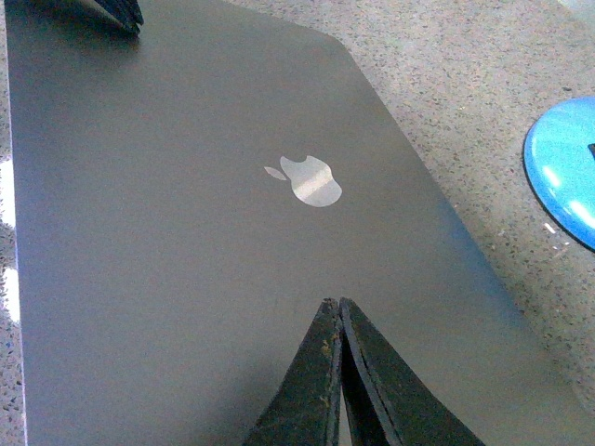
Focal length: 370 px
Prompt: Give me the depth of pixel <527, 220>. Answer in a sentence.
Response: From where the picture was taken, pixel <527, 220> is about 23.9 cm away.

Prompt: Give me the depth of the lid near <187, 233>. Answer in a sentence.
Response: From where the picture was taken, the lid near <187, 233> is about 13.8 cm away.

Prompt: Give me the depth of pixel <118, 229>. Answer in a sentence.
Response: From where the picture was taken, pixel <118, 229> is about 12.8 cm away.

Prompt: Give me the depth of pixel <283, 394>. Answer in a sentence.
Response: From where the picture was taken, pixel <283, 394> is about 6.5 cm away.

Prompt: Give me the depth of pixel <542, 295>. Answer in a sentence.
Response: From where the picture was taken, pixel <542, 295> is about 21.6 cm away.

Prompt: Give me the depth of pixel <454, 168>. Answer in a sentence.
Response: From where the picture was taken, pixel <454, 168> is about 25.5 cm away.

